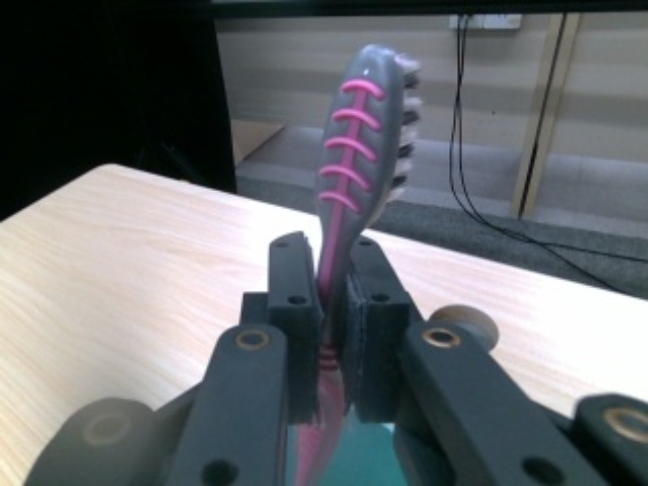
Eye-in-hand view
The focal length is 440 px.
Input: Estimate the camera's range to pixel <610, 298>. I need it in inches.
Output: 14.1 in
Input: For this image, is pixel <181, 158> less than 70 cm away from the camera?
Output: nope
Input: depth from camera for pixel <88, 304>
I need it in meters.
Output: 0.396 m
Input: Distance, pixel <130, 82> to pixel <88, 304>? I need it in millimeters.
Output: 1169 mm
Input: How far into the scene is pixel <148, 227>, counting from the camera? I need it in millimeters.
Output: 489 mm
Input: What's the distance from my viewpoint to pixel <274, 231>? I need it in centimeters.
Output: 46.0 cm
